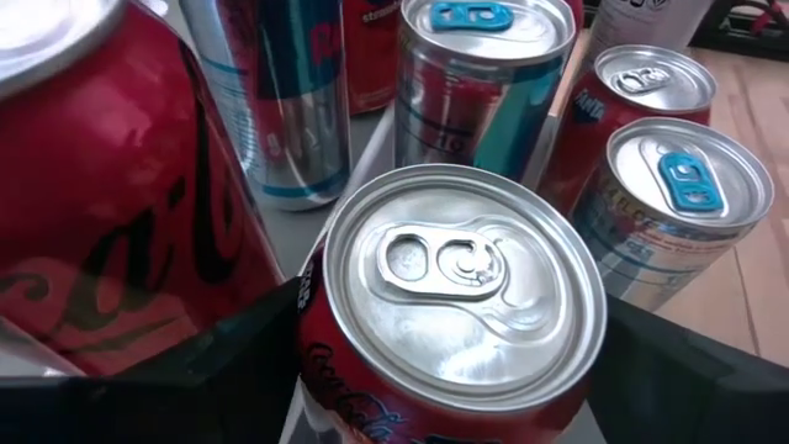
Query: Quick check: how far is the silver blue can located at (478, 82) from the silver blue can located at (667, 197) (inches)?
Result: About 2.9 inches.
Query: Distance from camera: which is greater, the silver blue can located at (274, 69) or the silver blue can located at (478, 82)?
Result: The silver blue can located at (274, 69).
